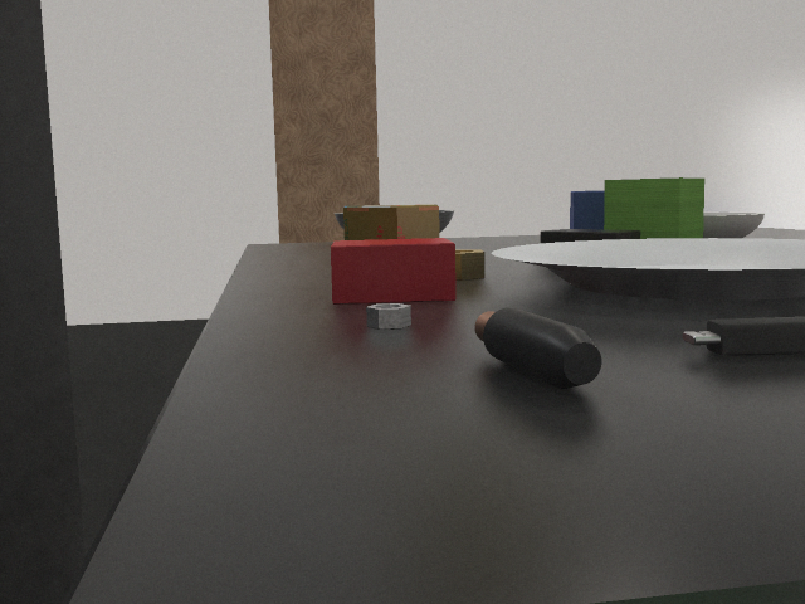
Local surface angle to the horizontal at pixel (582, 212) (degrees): 90
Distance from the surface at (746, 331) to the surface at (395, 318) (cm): 10.5
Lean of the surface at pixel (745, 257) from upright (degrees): 68
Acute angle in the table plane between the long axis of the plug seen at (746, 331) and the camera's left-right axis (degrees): 3
